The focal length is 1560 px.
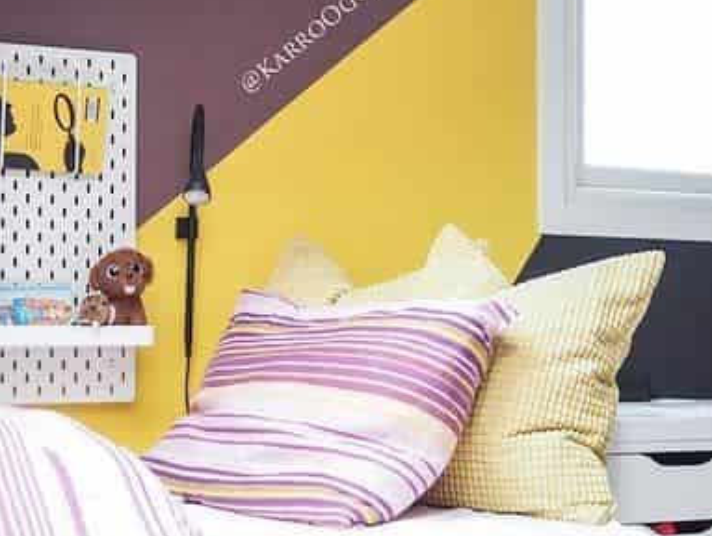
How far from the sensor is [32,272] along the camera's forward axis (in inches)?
104

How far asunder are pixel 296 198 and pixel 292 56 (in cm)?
26

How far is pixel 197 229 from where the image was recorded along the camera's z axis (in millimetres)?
2785

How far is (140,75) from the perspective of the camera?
109 inches

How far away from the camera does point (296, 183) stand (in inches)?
114

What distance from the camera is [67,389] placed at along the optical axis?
268 centimetres

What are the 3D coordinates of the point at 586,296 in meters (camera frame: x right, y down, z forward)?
(0.36, 0.04, 2.41)

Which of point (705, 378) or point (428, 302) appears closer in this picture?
point (428, 302)

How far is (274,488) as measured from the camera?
2158 mm

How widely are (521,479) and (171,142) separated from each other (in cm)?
92

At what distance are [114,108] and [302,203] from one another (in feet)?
1.30

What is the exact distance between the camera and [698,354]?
3289 millimetres

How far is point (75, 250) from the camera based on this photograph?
2675mm

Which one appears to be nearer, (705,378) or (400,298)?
(400,298)

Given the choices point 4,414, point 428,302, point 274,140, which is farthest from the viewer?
point 274,140

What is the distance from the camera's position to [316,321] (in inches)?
97.8

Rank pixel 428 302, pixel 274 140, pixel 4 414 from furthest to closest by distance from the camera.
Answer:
pixel 274 140 > pixel 428 302 > pixel 4 414

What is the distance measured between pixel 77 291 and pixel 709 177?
1431 millimetres

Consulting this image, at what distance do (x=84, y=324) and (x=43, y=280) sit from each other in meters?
0.11

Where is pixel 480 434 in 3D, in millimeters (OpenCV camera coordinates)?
(187, 250, 2343)

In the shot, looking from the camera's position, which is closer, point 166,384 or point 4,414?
point 4,414

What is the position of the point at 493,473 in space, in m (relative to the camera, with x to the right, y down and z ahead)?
(0.20, 0.30, 2.31)

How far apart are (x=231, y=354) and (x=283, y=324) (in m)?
0.10
